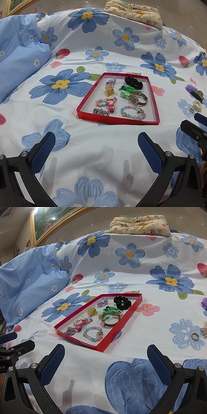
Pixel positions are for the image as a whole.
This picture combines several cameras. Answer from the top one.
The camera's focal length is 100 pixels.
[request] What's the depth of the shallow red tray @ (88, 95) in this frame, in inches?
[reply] I'd say 12.3 inches.
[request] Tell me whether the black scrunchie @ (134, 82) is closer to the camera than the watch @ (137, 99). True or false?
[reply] False
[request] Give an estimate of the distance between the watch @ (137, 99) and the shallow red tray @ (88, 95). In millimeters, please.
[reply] Approximately 154 millimeters.
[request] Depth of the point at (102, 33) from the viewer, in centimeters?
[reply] The camera is 50.0 centimeters from the point at (102, 33).
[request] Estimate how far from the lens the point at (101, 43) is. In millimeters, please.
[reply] It's 542 millimeters away.
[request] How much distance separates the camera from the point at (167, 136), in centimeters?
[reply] Depth: 16.7 centimeters.
